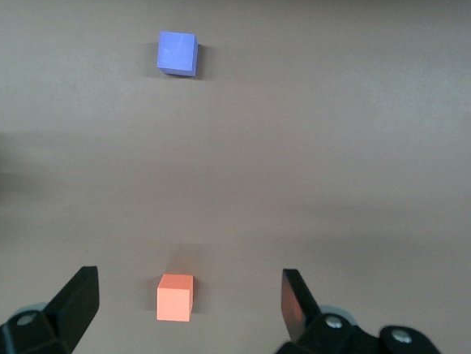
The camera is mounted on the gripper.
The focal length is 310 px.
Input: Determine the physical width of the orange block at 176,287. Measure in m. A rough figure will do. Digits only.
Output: 0.06
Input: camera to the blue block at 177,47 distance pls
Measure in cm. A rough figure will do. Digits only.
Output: 53
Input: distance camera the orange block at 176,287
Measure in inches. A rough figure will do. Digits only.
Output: 23
